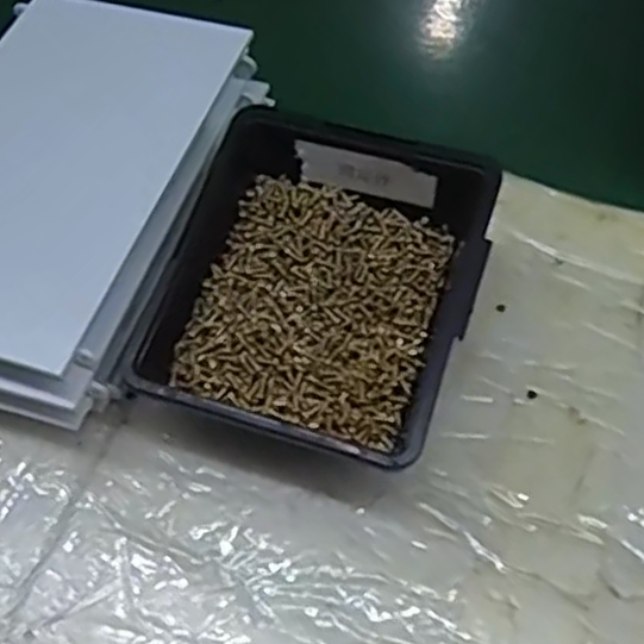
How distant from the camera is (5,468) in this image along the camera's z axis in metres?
0.371

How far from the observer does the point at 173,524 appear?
1.149ft

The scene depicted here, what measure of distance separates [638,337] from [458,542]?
0.129 meters

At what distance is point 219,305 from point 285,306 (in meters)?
0.028

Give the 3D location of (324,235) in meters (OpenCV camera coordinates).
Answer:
(0.001, -0.039, 0.384)

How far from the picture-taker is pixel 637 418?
368 mm

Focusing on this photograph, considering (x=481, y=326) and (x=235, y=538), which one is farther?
(x=481, y=326)

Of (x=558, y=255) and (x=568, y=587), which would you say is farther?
(x=558, y=255)

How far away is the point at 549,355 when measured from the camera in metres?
0.385

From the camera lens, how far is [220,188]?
37.4cm

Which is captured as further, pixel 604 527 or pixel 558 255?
pixel 558 255

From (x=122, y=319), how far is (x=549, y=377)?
18.8 cm

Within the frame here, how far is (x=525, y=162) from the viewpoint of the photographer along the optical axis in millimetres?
1280

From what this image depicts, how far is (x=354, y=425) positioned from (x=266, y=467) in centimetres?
5.2

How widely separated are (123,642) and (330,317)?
15.0cm

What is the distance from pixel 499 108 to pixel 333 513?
1018 millimetres

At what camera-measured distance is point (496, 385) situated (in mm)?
378

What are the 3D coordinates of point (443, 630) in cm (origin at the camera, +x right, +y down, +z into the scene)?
(4.5, 11.4, 32.3)

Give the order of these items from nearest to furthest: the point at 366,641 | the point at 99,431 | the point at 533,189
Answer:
the point at 366,641, the point at 99,431, the point at 533,189

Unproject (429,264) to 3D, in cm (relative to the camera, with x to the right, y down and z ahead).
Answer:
(4.7, -2.5, 37.6)

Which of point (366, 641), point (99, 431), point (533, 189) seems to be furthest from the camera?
point (533, 189)

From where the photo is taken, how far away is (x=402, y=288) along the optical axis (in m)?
0.370

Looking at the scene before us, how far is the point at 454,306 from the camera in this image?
34.0 centimetres
